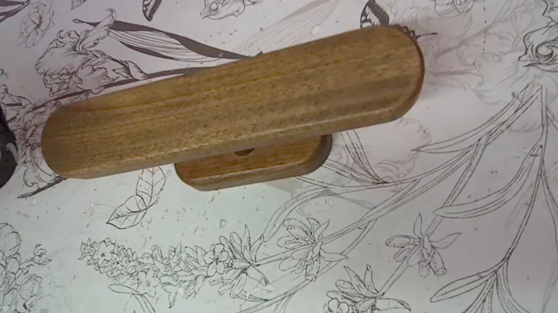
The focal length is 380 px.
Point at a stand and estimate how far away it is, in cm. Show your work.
Pixel: (235, 103)
Edge pixels: (53, 170), (422, 79)
Apparent span = √((422 - 53)² + (170 - 79)²) = 380 px
True span ≈ 24.3 cm
Depth = focal length × true span / apparent span = 380 × 24.3 / 380 = 24.3 cm
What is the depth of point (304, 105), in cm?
21.7
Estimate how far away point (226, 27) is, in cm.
36.0
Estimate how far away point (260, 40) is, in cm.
34.4
